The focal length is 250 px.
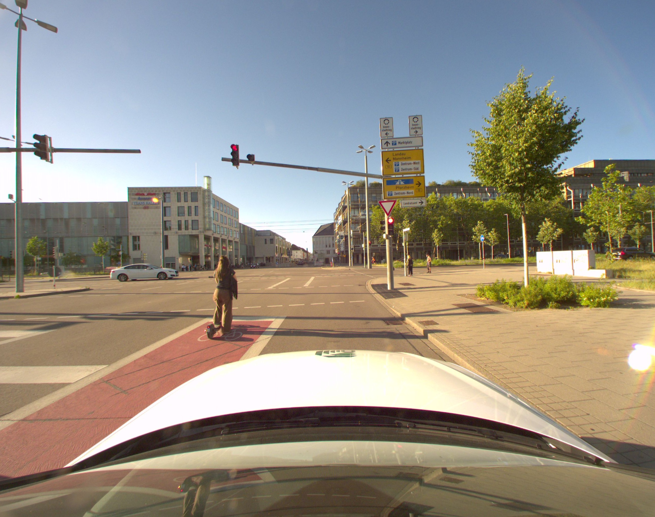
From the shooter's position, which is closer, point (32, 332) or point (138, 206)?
point (32, 332)

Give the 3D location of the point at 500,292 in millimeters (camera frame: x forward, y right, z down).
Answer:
(6791, 4665, 979)

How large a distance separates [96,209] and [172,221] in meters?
18.0

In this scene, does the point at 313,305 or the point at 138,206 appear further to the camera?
the point at 138,206

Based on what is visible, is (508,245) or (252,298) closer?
(252,298)

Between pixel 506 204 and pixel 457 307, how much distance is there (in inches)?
145

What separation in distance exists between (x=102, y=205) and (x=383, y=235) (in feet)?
228

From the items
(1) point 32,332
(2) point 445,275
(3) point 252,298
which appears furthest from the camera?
(2) point 445,275

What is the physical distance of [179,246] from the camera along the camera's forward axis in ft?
200

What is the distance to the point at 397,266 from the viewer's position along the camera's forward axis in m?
29.6

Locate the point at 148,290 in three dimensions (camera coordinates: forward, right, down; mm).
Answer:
(12895, -9648, 1760)

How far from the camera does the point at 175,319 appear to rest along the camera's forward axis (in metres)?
6.34

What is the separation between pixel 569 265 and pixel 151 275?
98.8 ft

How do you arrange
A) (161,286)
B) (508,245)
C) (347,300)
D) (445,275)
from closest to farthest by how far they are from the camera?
(347,300)
(161,286)
(445,275)
(508,245)

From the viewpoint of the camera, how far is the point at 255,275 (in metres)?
23.8

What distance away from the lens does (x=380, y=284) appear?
1343cm

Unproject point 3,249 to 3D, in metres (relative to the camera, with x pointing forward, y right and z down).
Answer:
(57.88, -77.61, -1.71)

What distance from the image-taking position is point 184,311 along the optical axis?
7385 mm

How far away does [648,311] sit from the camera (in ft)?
17.0

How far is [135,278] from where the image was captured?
67.7 feet

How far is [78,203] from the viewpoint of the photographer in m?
59.5

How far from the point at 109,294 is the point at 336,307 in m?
11.5

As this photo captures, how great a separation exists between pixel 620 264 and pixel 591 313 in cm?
1752
